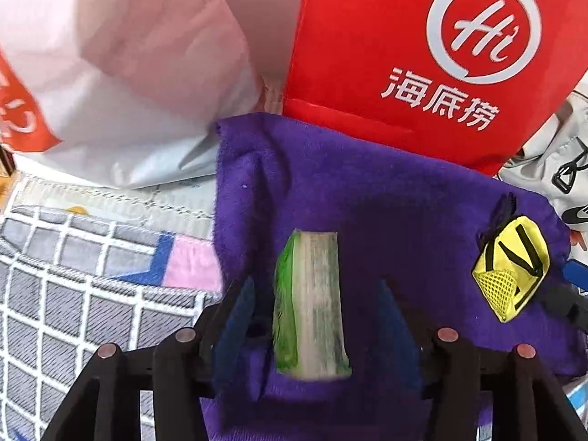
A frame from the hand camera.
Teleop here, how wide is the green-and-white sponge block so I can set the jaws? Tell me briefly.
I'd say 3 cm.
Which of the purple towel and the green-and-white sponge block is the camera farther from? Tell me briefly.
The purple towel, I'd say.
